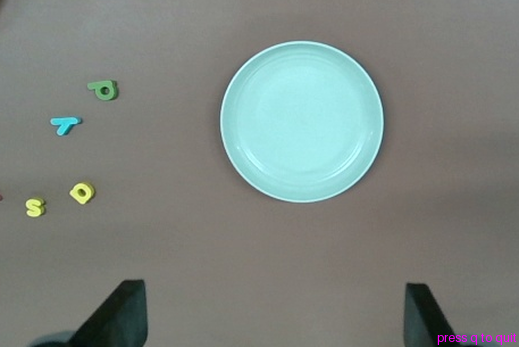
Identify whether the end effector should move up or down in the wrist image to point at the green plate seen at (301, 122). up
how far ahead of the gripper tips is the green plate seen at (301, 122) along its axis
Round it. 0.40 meters
